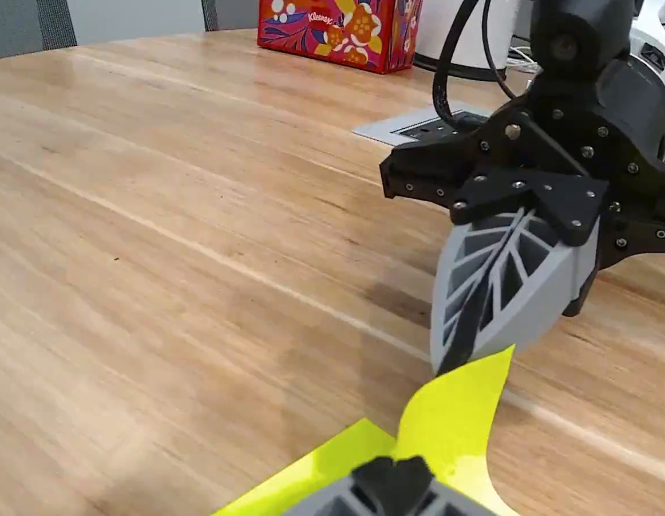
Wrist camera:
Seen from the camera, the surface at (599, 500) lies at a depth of 188 millimeters.
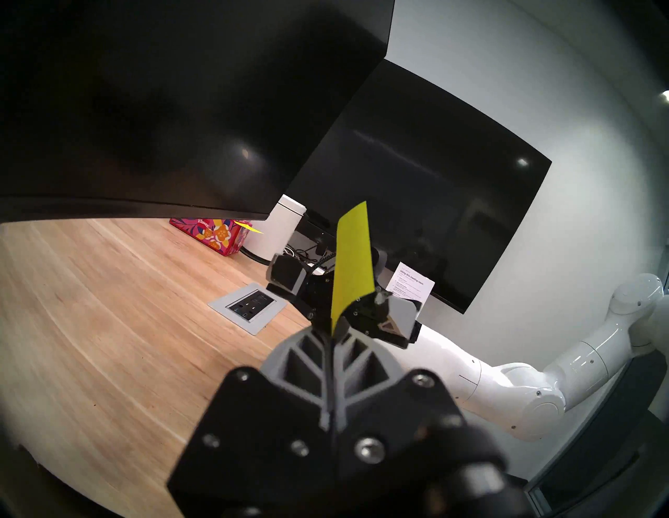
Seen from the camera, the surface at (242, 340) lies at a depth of 469 millimeters.
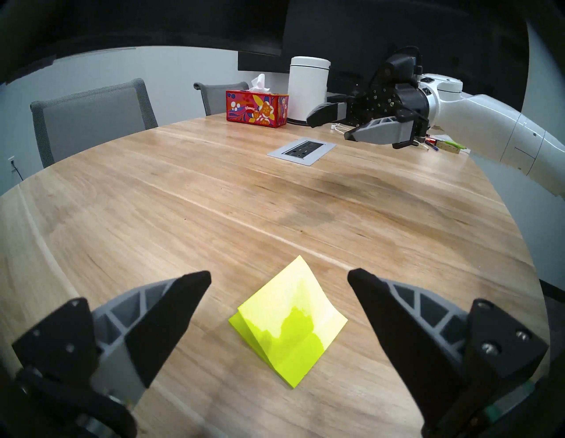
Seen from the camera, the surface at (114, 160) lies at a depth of 462 millimeters.
